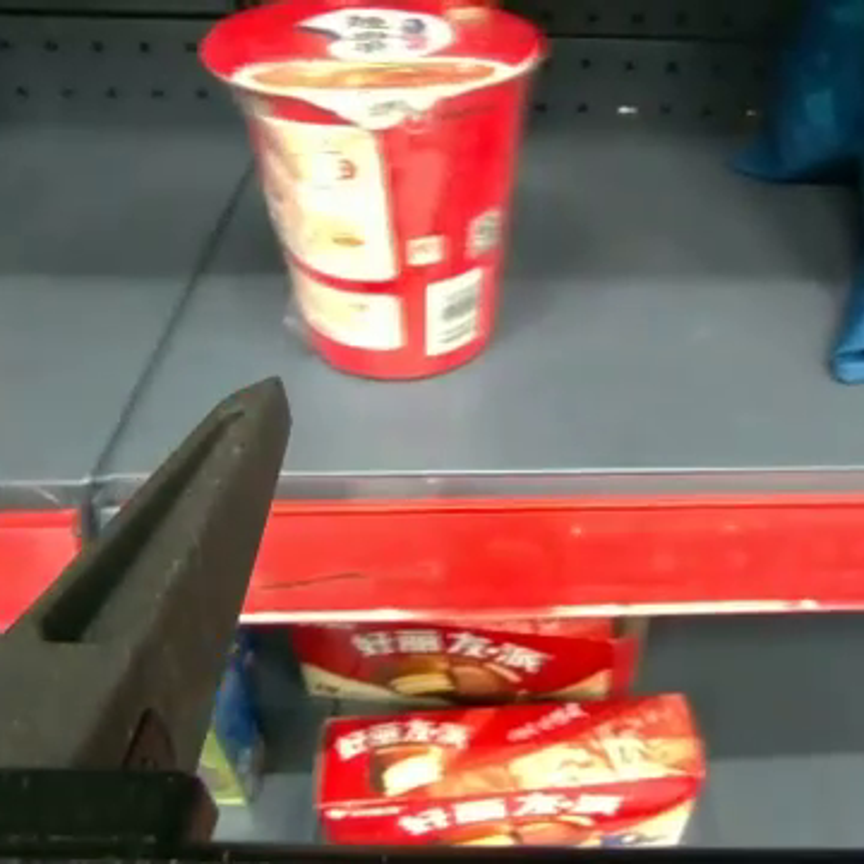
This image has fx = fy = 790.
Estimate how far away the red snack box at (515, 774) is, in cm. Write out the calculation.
Physical size ≈ 23.3 cm
Endpoints: (317, 783), (705, 767)
Apparent size = √((705 − 317)² + (783 − 767)²) = 388 px
Depth = focal length × physical size / apparent size = 790 × 23.3 / 388 = 47.4 cm
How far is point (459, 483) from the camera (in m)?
0.248
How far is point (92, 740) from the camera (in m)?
0.067
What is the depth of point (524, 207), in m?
0.394
